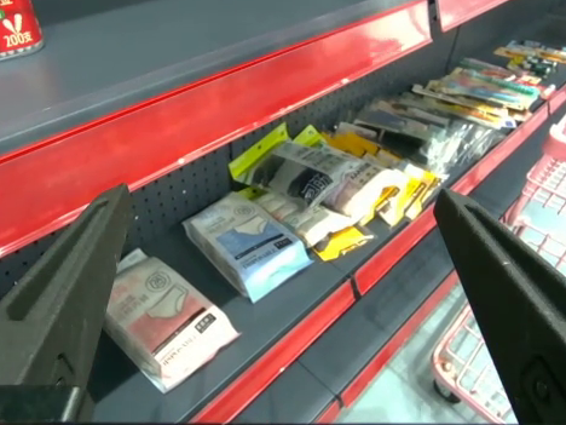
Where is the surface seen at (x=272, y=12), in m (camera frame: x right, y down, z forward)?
(-0.009, -0.154, 0.307)

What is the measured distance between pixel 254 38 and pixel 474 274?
209mm

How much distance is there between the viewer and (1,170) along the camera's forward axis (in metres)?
0.18

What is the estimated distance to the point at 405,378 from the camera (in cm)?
103.5

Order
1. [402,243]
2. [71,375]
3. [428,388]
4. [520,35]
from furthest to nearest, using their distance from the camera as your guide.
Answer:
[520,35], [428,388], [402,243], [71,375]

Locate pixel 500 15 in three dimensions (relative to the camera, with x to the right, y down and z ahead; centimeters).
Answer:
(68.8, -62.8, 131.9)

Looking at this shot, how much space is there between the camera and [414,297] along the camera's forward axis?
1.09 m

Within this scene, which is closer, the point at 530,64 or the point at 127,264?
the point at 127,264

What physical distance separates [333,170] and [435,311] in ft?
2.27

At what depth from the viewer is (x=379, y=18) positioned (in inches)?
12.94

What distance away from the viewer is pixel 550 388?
8.1 cm

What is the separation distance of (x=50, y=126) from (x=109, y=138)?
2.8 cm

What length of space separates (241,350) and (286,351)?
0.241 ft

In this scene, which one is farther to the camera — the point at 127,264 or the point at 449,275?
the point at 449,275

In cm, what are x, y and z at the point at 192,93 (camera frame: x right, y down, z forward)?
(-5.3, -6.9, 22.8)

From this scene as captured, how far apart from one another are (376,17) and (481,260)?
0.28m

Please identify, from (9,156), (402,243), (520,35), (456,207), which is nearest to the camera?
(456,207)

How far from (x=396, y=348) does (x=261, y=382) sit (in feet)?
1.91

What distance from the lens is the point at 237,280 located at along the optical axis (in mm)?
603

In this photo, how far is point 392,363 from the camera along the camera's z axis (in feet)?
3.47

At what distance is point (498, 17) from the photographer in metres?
1.33

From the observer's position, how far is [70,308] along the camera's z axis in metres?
0.08
